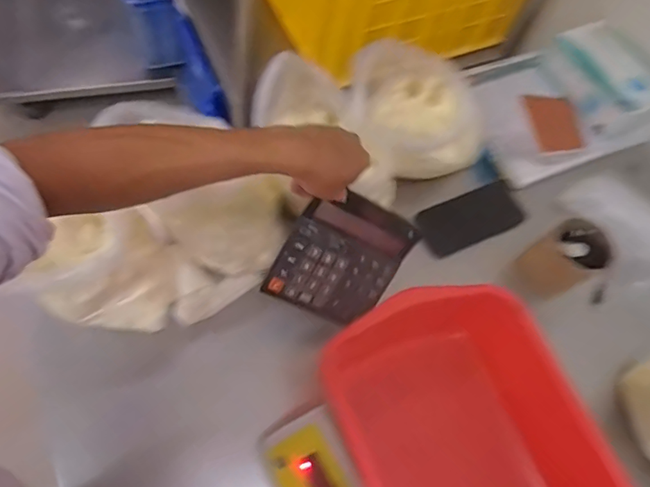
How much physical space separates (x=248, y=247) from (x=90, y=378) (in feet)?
0.862

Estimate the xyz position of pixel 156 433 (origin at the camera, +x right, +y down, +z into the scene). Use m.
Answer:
(-0.220, 0.249, 0.611)

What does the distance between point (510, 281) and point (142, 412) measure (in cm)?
57.9

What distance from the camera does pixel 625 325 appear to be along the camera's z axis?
753 millimetres

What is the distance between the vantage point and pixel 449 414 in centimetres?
56.0

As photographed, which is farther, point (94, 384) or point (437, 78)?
point (437, 78)

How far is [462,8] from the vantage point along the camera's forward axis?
0.968m

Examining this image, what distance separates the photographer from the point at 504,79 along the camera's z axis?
92.6 centimetres

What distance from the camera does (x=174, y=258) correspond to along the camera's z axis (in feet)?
2.117

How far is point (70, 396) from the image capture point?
0.570 meters

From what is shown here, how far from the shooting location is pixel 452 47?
1039mm

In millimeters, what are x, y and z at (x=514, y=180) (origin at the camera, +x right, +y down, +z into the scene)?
(313, -106, 838)

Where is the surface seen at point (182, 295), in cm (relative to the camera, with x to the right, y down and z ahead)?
(-19.9, 7.2, 65.3)

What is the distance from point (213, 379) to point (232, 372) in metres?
0.027

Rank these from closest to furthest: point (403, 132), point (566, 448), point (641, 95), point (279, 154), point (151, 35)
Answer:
point (279, 154)
point (566, 448)
point (403, 132)
point (641, 95)
point (151, 35)

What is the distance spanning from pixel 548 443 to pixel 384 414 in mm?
167

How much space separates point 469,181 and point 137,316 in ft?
1.838

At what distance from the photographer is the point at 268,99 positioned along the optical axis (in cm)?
57.8

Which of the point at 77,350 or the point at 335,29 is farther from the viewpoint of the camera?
the point at 335,29

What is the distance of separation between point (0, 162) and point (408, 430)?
48.7 cm

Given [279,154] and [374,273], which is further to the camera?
[374,273]

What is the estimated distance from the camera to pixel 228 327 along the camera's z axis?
0.648 metres

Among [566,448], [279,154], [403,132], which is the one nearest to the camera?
[279,154]
